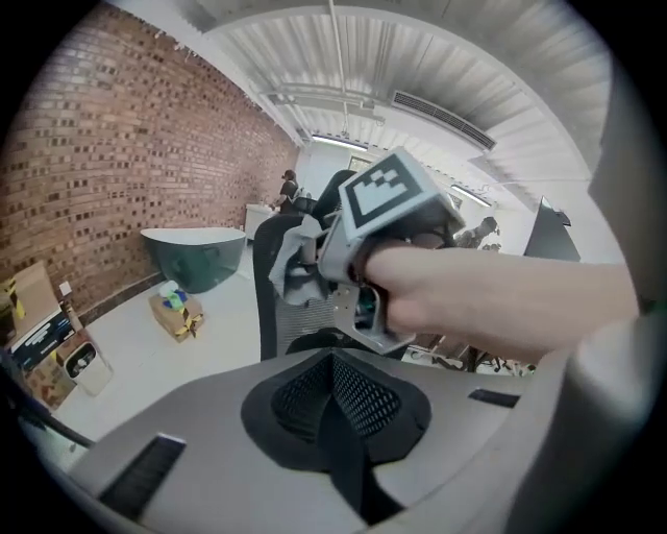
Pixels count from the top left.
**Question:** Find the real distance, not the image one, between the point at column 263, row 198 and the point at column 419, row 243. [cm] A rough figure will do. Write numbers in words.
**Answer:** Three hundred twenty centimetres.

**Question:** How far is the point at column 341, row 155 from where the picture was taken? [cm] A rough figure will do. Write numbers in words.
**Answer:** Three hundred thirty-four centimetres.

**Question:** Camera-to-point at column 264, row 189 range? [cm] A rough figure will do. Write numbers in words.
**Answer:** Two hundred sixty-five centimetres.

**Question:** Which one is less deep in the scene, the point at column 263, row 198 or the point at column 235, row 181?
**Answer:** The point at column 235, row 181.

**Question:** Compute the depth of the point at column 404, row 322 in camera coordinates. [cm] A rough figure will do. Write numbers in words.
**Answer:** Twelve centimetres.

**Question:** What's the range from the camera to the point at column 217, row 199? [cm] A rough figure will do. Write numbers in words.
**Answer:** One hundred seventy centimetres.

